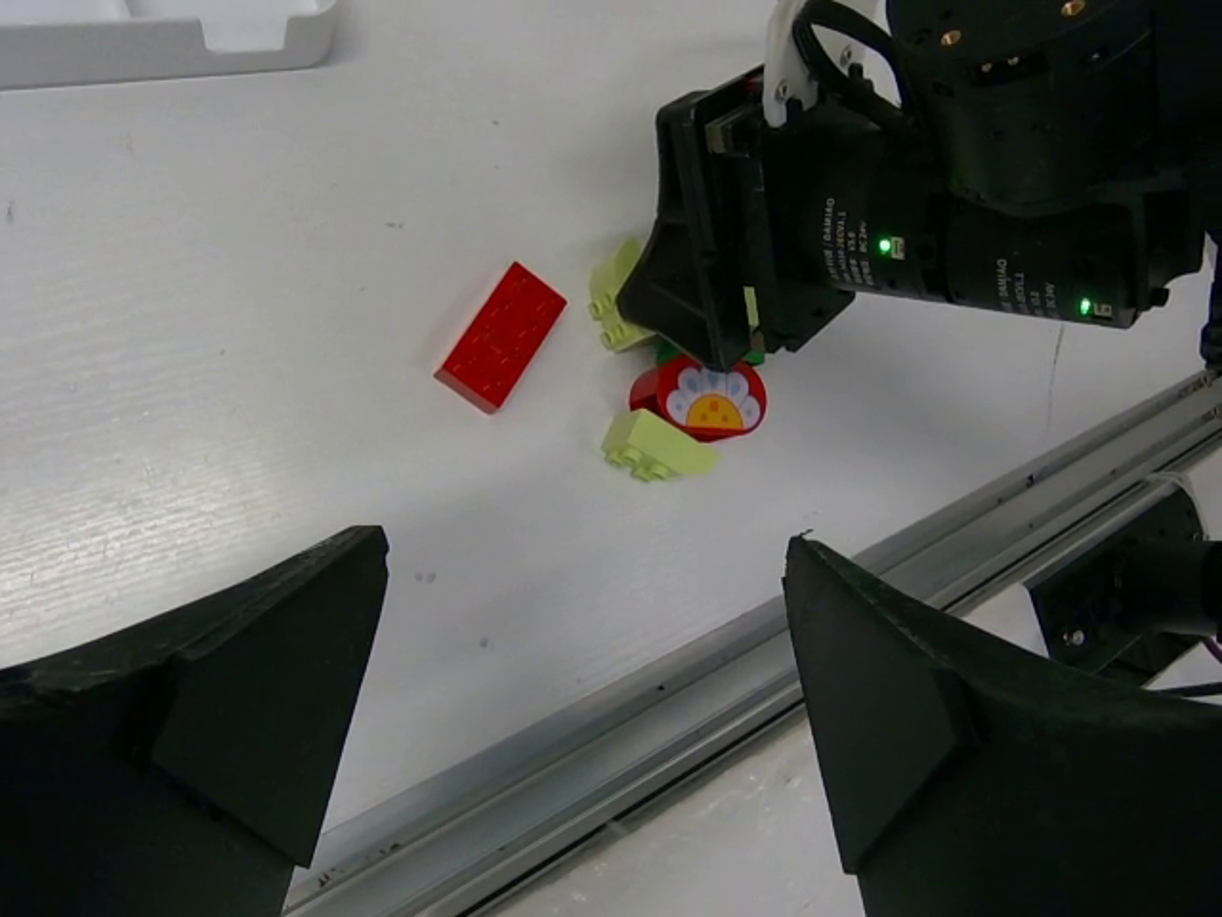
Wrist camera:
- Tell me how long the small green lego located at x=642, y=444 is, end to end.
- 4.7cm
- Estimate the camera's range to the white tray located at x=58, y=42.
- 27.2cm
